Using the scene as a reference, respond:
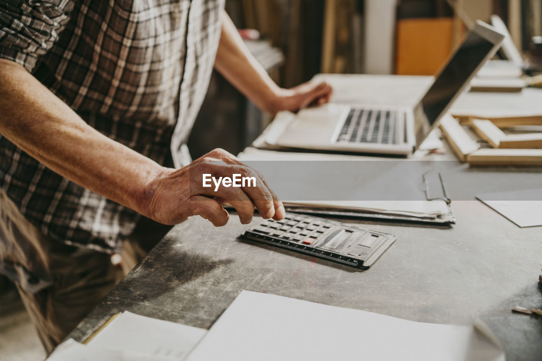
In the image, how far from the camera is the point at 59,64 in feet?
2.98

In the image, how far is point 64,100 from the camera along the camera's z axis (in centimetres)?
95

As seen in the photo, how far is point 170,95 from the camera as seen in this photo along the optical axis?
105 centimetres

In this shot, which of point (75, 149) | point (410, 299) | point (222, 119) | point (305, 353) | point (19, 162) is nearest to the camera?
point (305, 353)

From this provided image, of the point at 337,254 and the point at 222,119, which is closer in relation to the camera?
the point at 337,254

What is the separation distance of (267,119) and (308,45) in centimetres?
76

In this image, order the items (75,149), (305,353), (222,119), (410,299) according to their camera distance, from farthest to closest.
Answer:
(222,119) > (75,149) > (410,299) > (305,353)

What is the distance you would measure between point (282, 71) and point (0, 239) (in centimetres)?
256

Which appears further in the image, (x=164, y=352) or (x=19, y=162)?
(x=19, y=162)

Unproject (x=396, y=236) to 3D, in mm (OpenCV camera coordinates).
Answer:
(205, 92, 699)

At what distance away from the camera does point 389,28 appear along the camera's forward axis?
2961 mm

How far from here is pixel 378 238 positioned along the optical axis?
2.24 ft

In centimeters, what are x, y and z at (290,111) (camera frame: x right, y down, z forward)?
(6, -22, 138)

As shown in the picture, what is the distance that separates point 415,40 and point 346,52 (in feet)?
1.64

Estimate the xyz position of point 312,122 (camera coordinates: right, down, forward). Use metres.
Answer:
(0.12, -0.17, 1.24)

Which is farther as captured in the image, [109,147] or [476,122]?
[476,122]

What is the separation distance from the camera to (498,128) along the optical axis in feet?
3.75

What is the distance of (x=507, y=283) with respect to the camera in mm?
581

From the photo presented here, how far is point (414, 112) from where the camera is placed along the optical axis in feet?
4.37

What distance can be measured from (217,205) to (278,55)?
2.23 m

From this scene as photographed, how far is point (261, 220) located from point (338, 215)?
0.14m

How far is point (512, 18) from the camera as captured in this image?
9.26ft

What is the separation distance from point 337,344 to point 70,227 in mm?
744
